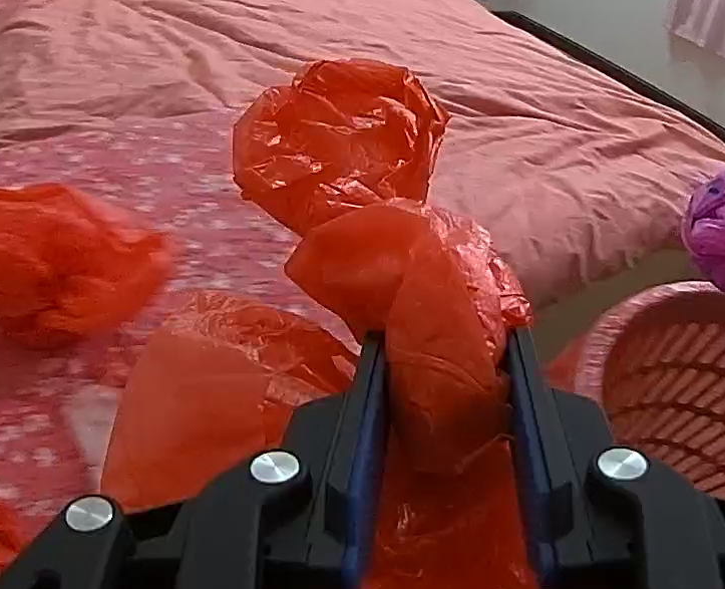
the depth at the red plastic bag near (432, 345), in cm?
11.0 cm

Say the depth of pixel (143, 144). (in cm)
48.5 cm

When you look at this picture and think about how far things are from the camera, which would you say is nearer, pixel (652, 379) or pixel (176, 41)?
Pixel (652, 379)

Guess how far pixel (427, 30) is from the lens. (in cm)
157.1 cm

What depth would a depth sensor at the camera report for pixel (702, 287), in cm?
42.8 cm

